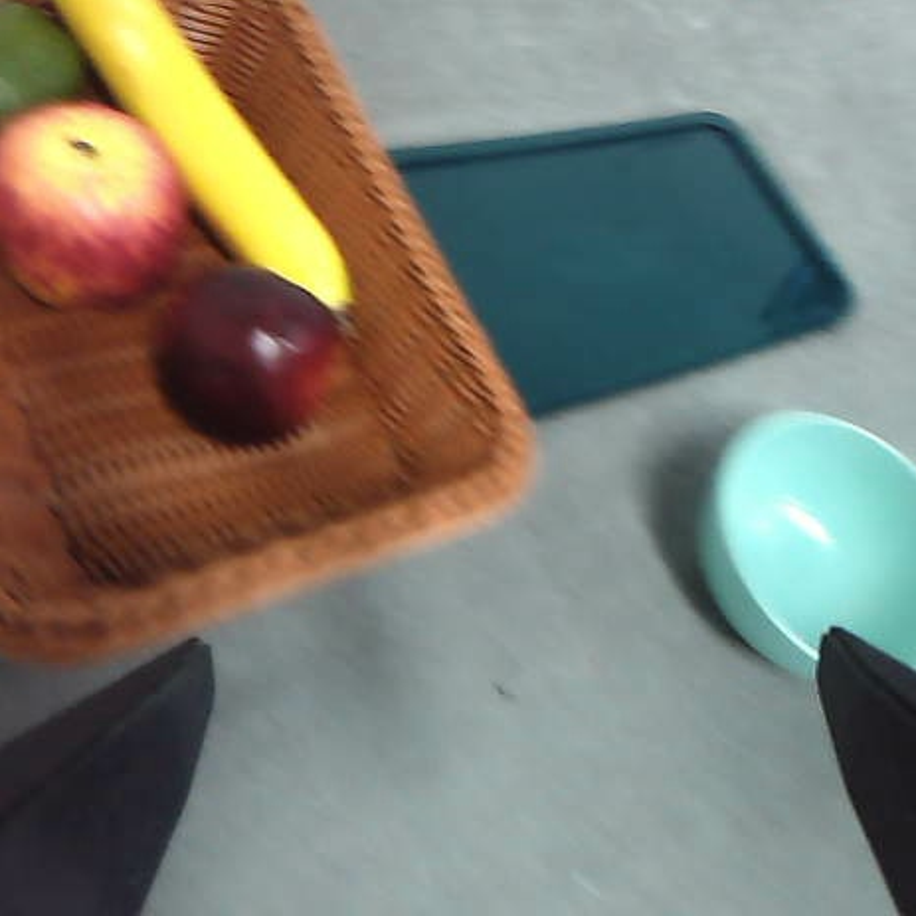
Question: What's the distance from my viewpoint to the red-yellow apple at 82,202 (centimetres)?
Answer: 31.0cm.

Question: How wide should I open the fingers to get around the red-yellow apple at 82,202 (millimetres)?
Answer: 67mm.

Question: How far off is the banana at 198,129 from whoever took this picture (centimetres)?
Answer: 36.3cm.

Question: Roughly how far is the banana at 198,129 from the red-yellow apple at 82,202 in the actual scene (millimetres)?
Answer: 72mm.

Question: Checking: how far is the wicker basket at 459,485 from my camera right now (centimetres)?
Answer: 32.6cm.

